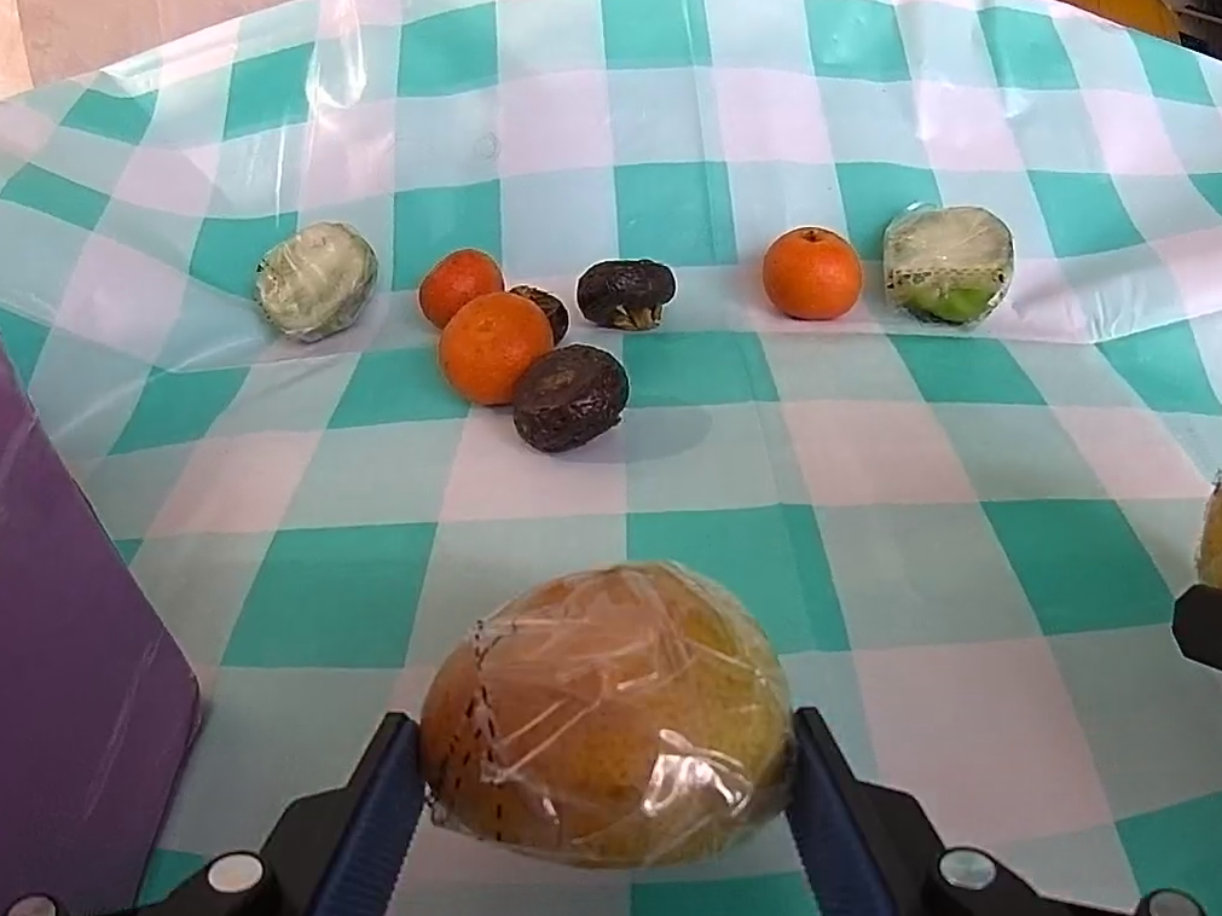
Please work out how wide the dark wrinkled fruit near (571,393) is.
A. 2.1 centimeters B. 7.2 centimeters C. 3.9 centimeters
C
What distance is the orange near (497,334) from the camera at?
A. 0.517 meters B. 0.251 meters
B
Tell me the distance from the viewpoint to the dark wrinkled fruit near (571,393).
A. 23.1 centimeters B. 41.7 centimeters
A
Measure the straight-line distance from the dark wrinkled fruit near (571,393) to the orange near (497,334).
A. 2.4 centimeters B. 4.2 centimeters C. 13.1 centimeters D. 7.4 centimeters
B
